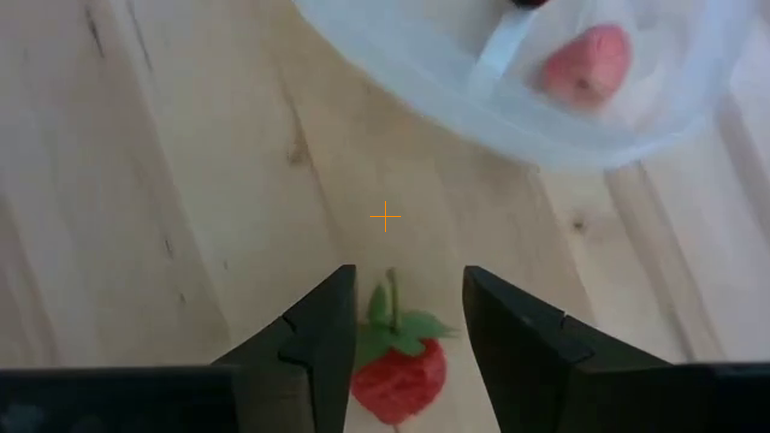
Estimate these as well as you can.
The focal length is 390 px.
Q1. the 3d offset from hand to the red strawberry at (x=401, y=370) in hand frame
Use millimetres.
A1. left: 5, down: 34, forward: 4

